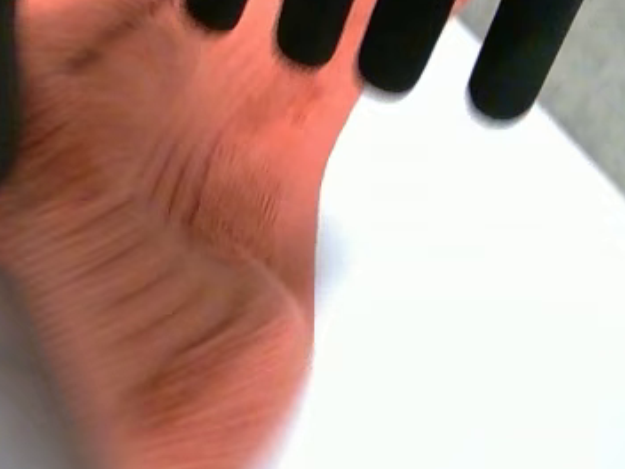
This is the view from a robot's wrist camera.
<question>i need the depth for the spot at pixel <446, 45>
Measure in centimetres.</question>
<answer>50 cm</answer>
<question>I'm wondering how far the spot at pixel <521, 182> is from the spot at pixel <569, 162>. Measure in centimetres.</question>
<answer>11 cm</answer>
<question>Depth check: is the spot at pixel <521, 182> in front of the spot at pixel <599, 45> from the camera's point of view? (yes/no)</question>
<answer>yes</answer>
